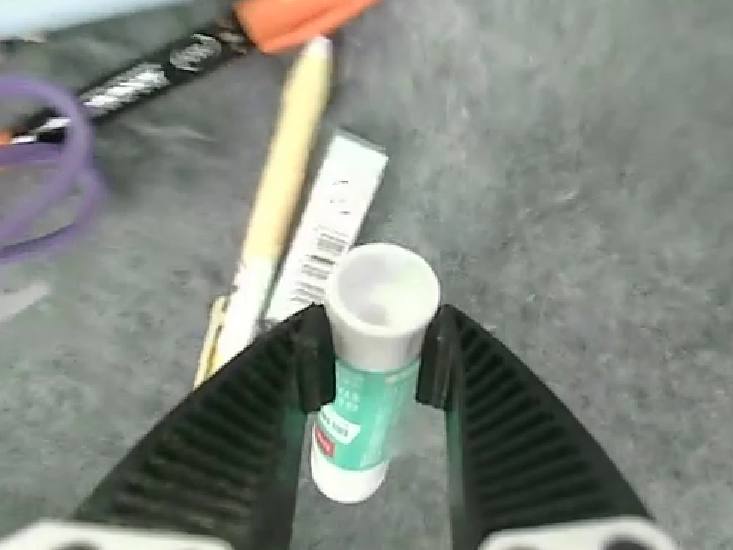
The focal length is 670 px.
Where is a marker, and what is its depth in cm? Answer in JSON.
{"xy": [313, 2], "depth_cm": 17.7}
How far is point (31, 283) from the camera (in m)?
0.207
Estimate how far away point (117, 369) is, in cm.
21.8
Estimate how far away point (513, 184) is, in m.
0.207
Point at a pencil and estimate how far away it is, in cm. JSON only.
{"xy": [310, 76], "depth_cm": 18.5}
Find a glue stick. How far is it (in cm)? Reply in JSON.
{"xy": [382, 291], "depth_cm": 13.0}
